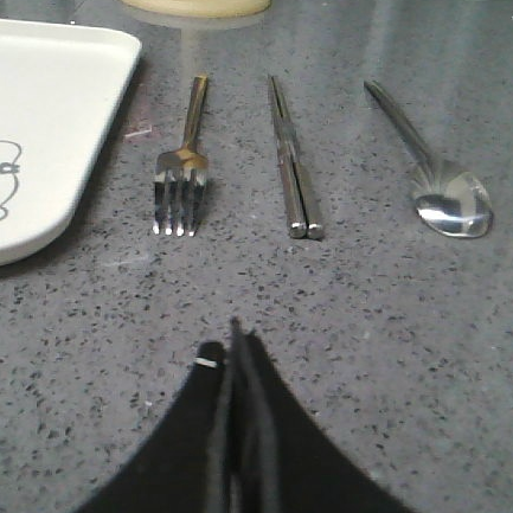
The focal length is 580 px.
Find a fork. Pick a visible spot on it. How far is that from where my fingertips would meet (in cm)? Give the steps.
Where the fingertips would meet: at (237, 384), depth ≈ 11.7 cm
Fork: at (183, 168), depth ≈ 25.6 cm
Ahead = object depth - fingertip depth = 25.6 - 11.7 = 13.9 cm
Right of the fingertips ≈ -2.0 cm
Down from the fingertips ≈ -5.6 cm
Straight-line distance = √(ahead² + right² + down²) = √(13.9² + (-2.0)² + (-5.6)²) = 15.1 cm
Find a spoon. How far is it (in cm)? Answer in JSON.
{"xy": [434, 173], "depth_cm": 29.8}
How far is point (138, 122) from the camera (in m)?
0.328
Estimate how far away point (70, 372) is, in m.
0.177
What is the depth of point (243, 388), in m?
0.093
